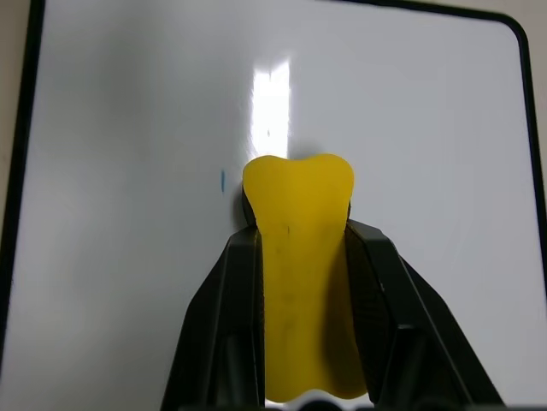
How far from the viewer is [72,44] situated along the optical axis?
11.3 centimetres

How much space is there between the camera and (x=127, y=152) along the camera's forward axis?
11.4 centimetres

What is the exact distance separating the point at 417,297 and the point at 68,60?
0.415 ft

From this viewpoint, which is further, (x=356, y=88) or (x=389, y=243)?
(x=356, y=88)

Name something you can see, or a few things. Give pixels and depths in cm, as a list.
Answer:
- yellow eraser (297, 257): 9.1 cm

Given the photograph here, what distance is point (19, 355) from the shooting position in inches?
4.00

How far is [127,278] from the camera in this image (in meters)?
0.109

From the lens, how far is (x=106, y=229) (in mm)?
110

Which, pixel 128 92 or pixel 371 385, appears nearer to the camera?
pixel 371 385

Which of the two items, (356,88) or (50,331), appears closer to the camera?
(50,331)

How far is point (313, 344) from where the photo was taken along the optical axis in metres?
0.086

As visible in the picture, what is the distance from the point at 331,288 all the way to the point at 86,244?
0.078m

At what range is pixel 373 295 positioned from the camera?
7.0cm

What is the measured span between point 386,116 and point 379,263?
0.262ft

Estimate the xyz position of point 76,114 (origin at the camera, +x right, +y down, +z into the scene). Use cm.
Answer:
(-6.4, -3.0, 11.1)

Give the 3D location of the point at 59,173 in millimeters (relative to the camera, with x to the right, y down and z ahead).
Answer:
(-68, -10, 109)

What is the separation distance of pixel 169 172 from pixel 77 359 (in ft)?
0.216

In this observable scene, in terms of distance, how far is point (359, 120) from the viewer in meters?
0.131
